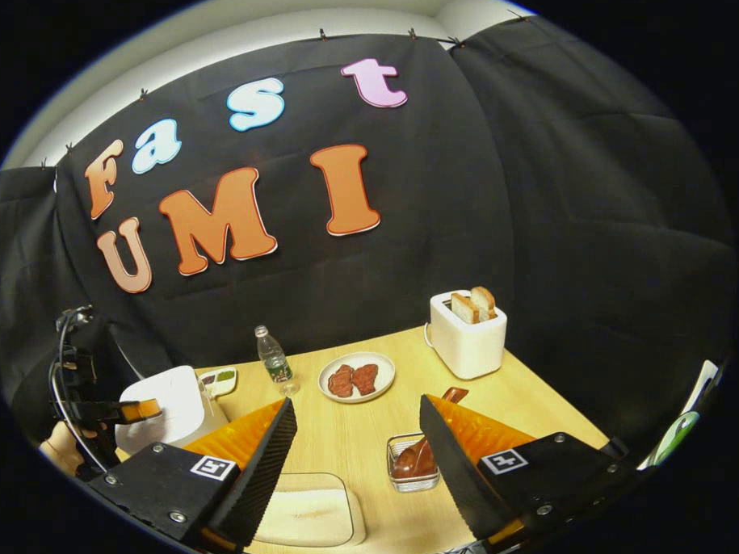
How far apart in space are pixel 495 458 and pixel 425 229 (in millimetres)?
788

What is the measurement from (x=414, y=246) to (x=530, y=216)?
42.7 centimetres

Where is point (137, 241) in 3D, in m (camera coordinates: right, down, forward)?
(-0.802, -0.151, 0.630)

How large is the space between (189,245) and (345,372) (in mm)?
651

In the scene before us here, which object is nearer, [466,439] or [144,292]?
[466,439]

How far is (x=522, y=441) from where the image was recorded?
75 mm

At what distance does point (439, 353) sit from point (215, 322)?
0.729 meters

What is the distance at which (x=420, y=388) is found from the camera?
21.00 inches

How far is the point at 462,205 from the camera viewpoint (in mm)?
796

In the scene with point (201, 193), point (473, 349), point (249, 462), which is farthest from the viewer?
point (201, 193)

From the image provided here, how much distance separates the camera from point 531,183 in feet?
2.263

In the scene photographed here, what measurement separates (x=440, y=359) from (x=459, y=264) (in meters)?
0.388

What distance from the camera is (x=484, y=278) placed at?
0.880 metres

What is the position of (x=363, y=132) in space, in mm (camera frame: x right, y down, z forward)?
(-12, -503, 688)

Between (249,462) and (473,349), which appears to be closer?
(249,462)

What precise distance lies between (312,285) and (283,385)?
0.359m

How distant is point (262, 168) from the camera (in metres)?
0.671

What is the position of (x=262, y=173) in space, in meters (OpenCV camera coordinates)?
(-0.312, -0.356, 0.676)

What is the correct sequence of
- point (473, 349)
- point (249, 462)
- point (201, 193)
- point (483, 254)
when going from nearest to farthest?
point (249, 462)
point (473, 349)
point (201, 193)
point (483, 254)

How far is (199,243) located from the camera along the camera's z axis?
0.689 meters

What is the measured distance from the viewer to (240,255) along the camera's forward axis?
2.405 ft

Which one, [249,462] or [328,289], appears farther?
[328,289]

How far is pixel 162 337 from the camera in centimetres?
77.1
